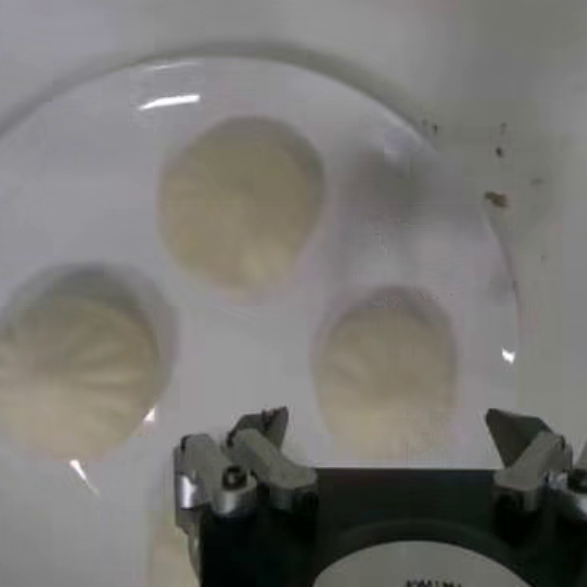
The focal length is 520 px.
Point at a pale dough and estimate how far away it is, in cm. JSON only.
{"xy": [69, 367], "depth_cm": 23.2}
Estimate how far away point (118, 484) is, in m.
0.281
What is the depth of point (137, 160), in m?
0.274
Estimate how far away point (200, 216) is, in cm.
28.6
